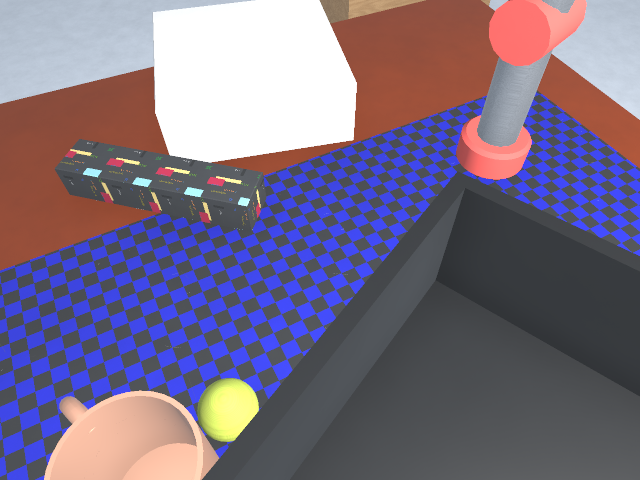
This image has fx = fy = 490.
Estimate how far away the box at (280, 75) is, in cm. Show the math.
Physical size ≈ 19.7 cm
Edges: (155, 90), (349, 67)
Size in the image = sqrt((349 - 155)^2 + (90 - 67)^2) = 195 px
Distance = focal length * physical size / size in the image = 490 * 19.7 / 195 = 49.5 cm
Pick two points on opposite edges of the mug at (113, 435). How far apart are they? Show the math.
Physical size ≈ 7.6 cm
Edges: (63, 435), (204, 435)
Size in the image = 204 - 63 = 141 px
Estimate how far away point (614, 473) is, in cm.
33.8
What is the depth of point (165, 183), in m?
0.462
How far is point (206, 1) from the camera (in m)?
2.127
